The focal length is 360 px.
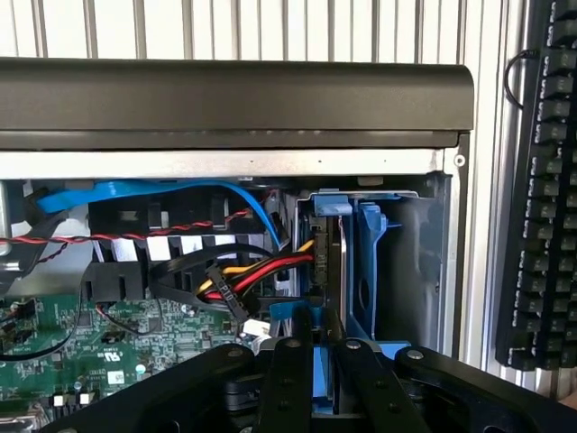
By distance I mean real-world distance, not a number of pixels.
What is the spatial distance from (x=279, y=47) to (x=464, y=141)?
8.38 inches

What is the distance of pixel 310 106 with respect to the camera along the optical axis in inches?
5.73

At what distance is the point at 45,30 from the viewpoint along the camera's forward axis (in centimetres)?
29.2

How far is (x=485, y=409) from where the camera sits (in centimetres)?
8.4

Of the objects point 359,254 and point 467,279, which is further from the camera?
point 467,279

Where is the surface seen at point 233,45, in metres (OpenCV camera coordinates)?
(-0.048, -0.152, 0.306)

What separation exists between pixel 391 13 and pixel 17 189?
0.314 metres

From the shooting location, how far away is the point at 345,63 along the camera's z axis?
15.2 centimetres

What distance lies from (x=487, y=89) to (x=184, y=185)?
303 millimetres

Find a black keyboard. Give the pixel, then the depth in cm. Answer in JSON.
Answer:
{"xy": [550, 181], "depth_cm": 30.3}

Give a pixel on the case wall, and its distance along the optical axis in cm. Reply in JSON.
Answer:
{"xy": [235, 99], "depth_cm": 14.3}

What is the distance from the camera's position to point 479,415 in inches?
3.38

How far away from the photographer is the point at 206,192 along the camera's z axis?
0.212 m

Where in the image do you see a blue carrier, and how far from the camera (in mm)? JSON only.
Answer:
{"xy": [367, 270], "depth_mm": 205}

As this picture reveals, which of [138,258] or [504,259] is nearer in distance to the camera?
[138,258]

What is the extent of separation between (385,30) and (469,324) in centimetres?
29.4

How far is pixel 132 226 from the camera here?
0.692ft

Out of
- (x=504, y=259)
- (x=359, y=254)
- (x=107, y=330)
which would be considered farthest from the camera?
(x=504, y=259)

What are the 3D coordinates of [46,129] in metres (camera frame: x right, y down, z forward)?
(-0.095, -0.036, 0.138)

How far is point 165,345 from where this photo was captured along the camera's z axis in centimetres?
30.9

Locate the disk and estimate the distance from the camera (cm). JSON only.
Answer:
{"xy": [329, 258], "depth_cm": 17.5}
